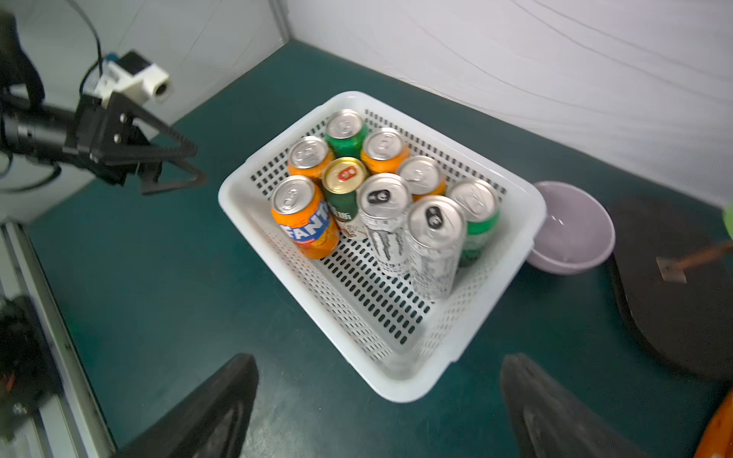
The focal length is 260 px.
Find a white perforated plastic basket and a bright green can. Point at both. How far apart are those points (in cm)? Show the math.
White perforated plastic basket: pixel (401, 336), depth ≈ 33.3 cm
Bright green can: pixel (347, 129), depth ≈ 36.5 cm
Difference across the image ≈ 27.1 cm
Depth difference = 36.5 - 33.3 = 3.2 cm
Distance = sqrt(difference across the image^2 + depth difference^2) = sqrt(27.1^2 + 3.2^2) = 27.3 cm
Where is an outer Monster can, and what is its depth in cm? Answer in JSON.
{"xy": [385, 199], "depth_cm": 26.7}
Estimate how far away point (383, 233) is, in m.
0.27
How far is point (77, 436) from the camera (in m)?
0.31
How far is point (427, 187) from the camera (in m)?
0.30
